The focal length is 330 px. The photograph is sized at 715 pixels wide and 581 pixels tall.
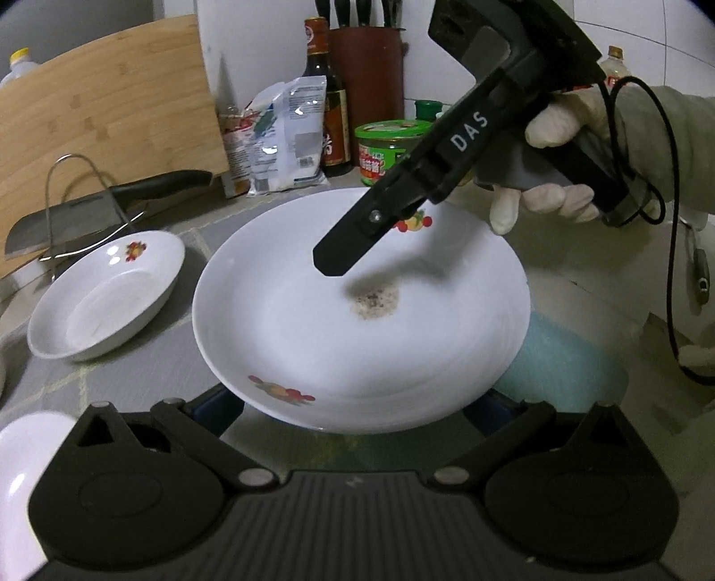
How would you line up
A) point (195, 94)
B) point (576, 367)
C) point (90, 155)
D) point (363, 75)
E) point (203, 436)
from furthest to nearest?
1. point (363, 75)
2. point (195, 94)
3. point (90, 155)
4. point (576, 367)
5. point (203, 436)

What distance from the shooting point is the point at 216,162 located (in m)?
0.376

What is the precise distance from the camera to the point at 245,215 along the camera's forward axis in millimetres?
385

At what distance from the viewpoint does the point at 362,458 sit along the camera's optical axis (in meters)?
0.163

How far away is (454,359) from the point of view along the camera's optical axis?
0.537 ft

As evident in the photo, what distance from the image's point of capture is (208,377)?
0.702ft

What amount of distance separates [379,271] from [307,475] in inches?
6.59

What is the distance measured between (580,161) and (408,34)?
443 millimetres

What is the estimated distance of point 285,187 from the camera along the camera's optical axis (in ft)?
1.405

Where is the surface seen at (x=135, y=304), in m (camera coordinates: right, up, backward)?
(-0.204, -0.005, -0.270)

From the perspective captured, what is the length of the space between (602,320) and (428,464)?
199 millimetres

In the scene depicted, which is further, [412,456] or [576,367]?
[576,367]

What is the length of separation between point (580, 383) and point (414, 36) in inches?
20.09

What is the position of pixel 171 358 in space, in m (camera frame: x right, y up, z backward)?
(-0.137, -0.045, -0.227)

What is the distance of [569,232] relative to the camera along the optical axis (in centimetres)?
34.1

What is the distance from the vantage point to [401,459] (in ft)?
0.529

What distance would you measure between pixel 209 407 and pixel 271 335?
0.074 m

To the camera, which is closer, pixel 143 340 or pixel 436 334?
pixel 436 334

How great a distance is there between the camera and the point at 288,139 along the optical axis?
1.300ft

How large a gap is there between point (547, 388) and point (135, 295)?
354mm

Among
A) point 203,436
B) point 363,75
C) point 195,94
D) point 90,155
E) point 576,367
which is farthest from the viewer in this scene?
point 363,75

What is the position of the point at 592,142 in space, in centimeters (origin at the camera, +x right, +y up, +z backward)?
(11.9, 7.8, -12.3)

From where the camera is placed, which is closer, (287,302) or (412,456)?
(412,456)
